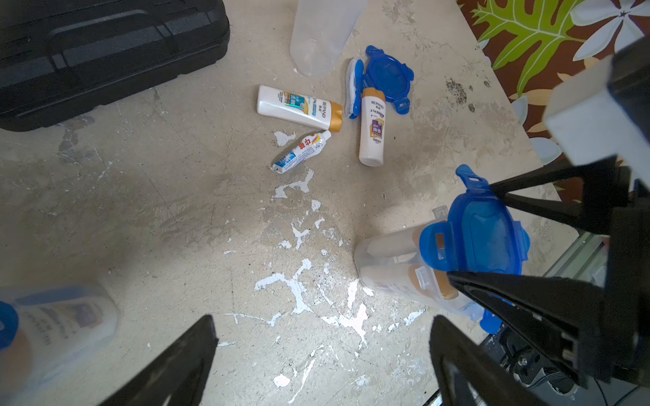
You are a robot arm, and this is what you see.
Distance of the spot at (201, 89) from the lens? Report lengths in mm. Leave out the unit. 294
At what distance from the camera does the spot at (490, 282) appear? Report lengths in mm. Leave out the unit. 139
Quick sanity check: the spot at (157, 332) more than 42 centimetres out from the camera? No.
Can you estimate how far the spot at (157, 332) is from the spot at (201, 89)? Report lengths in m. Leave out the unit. 0.266
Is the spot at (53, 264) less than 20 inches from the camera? Yes.
